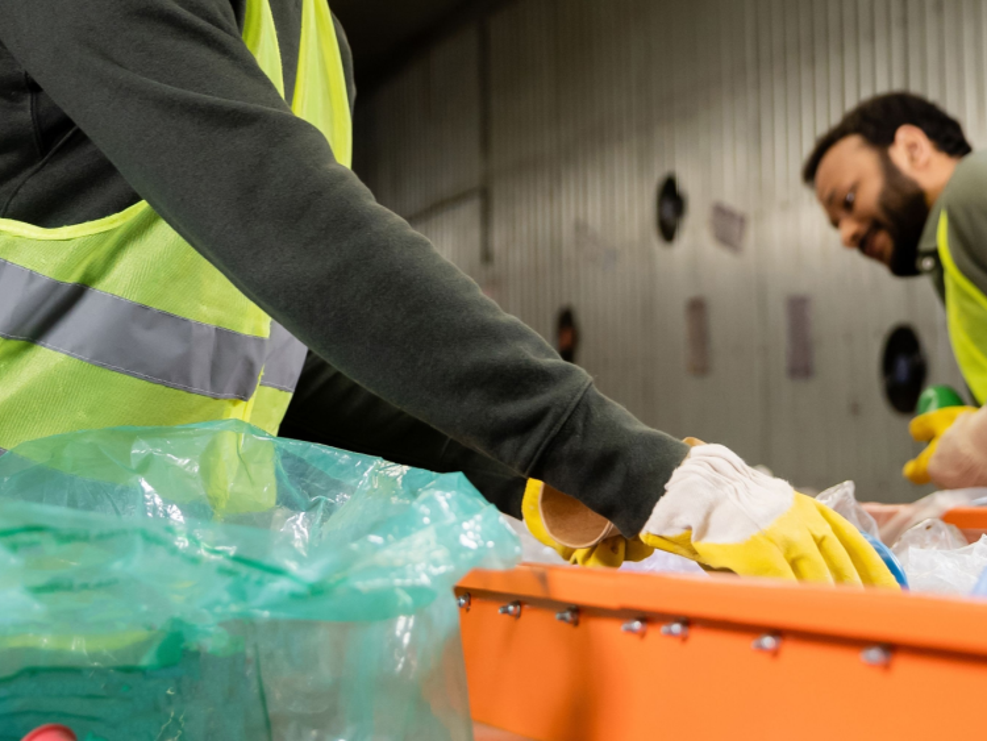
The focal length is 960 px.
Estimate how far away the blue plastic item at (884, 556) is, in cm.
82.6
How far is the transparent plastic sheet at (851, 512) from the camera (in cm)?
131.9
